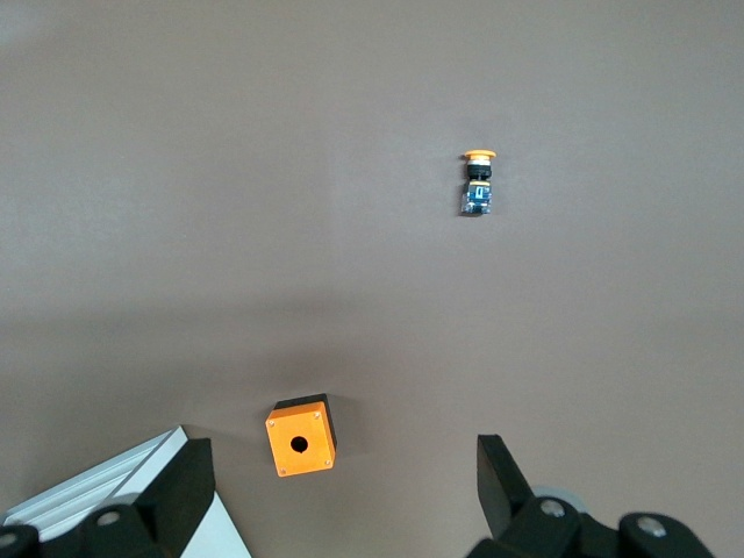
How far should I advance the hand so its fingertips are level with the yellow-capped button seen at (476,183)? approximately 40.3 cm
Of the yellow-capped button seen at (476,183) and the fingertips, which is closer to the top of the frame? the yellow-capped button seen at (476,183)
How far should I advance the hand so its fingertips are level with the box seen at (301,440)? approximately 39.1 cm
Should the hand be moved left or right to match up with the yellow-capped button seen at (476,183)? right
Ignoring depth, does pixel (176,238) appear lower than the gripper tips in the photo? no
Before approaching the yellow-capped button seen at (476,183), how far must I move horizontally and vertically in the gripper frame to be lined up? right: 13.8 cm, up: 13.3 cm
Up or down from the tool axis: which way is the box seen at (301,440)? down
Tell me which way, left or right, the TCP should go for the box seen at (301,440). left
